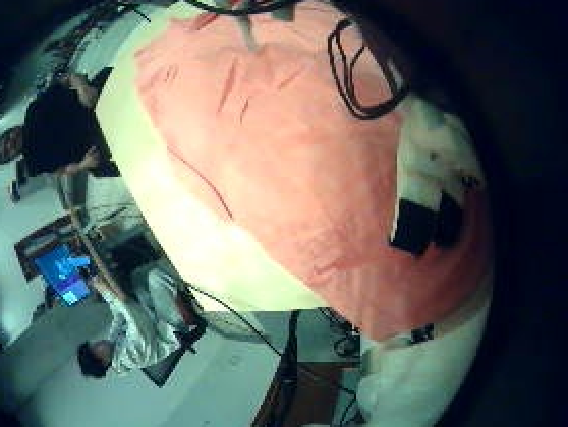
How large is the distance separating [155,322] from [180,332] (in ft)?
0.67

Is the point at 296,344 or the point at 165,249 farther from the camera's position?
the point at 165,249

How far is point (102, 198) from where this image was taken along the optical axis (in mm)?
1346

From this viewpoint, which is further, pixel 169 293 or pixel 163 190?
pixel 169 293

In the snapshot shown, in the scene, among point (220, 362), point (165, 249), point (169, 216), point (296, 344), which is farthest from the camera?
point (220, 362)

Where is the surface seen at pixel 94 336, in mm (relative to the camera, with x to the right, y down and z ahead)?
(-2139, 1410, 402)

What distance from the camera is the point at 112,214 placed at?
0.82m

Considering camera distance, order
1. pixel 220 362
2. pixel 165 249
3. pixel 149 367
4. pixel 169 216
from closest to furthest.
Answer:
pixel 169 216, pixel 165 249, pixel 149 367, pixel 220 362

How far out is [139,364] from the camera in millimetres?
317

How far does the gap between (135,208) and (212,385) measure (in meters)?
2.22

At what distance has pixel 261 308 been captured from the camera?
0.28 metres

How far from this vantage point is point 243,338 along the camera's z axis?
1388 millimetres

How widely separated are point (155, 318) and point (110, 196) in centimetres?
203.9

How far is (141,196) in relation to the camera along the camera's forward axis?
0.26 metres

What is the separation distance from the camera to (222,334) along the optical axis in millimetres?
1474

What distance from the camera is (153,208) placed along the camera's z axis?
26.4 centimetres

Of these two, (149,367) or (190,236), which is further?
(149,367)

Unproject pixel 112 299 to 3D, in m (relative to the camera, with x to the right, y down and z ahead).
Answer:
(-0.978, 0.478, 0.405)

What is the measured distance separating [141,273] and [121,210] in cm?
70.4

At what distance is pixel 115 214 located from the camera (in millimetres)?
838

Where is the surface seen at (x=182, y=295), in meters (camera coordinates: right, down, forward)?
(-0.691, 0.578, 0.797)

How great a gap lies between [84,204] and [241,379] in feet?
14.78

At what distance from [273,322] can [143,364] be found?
37.66 inches
